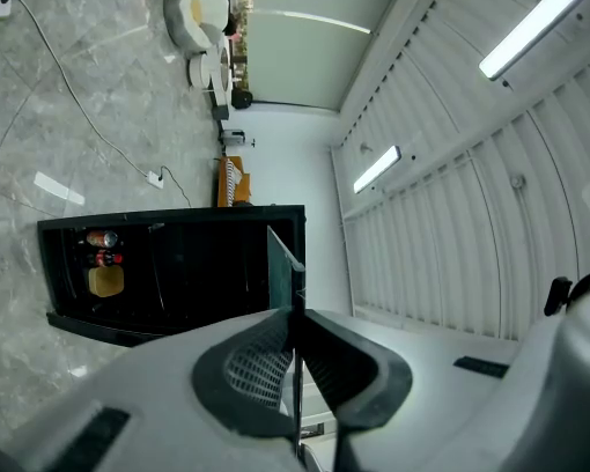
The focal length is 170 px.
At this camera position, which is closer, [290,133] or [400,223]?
[400,223]

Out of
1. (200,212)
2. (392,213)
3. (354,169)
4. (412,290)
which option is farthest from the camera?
(354,169)

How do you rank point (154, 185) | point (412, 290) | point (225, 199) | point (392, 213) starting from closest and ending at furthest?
point (154, 185) → point (412, 290) → point (392, 213) → point (225, 199)

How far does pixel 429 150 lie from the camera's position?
5.345 ft

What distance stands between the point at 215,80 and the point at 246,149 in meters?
1.697

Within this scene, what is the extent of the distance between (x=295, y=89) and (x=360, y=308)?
4.311 metres

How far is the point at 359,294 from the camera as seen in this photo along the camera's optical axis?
3.477 meters

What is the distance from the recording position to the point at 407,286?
7.220ft

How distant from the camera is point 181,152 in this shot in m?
1.624

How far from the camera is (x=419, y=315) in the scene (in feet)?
6.448

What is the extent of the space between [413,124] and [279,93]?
2383mm

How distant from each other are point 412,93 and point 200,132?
3.026 metres

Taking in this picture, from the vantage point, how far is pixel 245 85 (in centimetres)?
241.4

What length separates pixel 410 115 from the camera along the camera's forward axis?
1779 mm

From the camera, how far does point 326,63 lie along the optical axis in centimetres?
204.9

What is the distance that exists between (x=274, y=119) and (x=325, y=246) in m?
2.833

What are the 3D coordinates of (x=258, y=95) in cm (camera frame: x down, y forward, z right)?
(-263.7, 268.3, -68.8)

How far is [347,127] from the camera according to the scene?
3312 millimetres

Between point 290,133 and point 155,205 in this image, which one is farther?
point 290,133

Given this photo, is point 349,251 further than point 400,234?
Yes

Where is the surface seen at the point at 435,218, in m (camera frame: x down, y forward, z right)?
(-0.187, 1.702, 1.624)

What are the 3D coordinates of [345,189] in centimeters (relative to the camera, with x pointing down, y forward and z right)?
(-105.8, 379.9, 114.5)

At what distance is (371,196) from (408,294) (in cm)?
166.6
